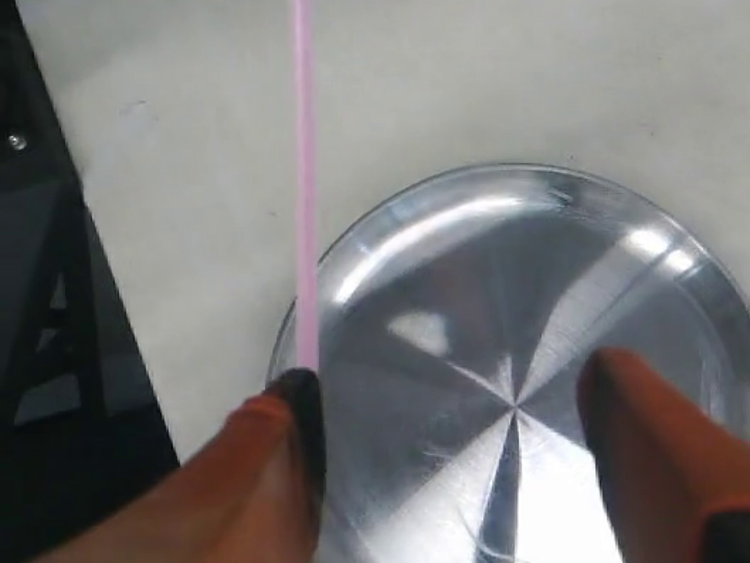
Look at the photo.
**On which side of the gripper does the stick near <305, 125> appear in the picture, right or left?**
left

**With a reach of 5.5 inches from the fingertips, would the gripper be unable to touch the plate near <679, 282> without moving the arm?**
yes

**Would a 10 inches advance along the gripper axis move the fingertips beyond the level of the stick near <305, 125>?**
no

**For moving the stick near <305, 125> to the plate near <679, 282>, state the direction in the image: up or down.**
down

